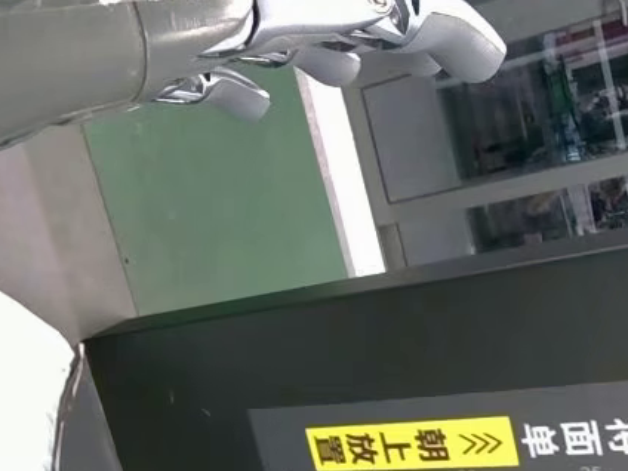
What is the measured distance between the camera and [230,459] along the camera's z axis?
0.31 metres

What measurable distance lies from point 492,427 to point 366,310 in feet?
0.23

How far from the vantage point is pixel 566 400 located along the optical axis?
239 mm

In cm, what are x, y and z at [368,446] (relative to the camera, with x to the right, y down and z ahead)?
(2.4, 9.3, 27.9)

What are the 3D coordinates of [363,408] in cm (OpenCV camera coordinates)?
(2.2, 7.6, 27.7)

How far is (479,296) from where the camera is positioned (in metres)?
0.25

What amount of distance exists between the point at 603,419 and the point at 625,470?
0.02 metres

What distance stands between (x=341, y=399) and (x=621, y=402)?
0.12 m

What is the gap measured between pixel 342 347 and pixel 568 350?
0.307ft

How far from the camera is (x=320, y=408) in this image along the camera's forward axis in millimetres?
287

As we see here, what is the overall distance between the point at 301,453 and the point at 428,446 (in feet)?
0.21

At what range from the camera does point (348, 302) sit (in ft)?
0.90

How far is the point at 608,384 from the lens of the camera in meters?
0.23

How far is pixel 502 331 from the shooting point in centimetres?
24.5

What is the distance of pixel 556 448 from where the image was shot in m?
0.24

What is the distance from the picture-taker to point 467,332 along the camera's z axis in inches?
9.93

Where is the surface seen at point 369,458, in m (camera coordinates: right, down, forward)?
(0.025, 0.099, 0.280)
